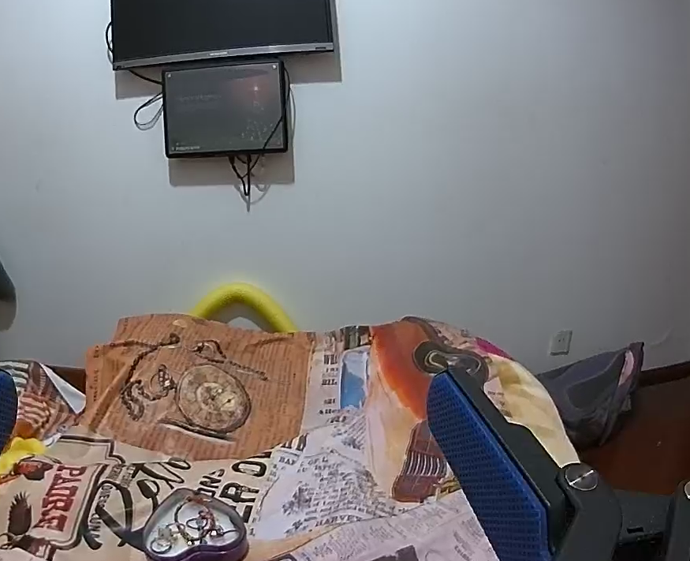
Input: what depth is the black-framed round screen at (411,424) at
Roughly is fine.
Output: Not found
Input: Quick one: depth of the point at (423,22)? Roughly is fine.
Output: Around 1.4 m
Input: Point to a small screen.
Output: (225,111)
Input: Locate the pale wall and estimate the distance from the camera (m).
Output: (470,31), 1.5 m
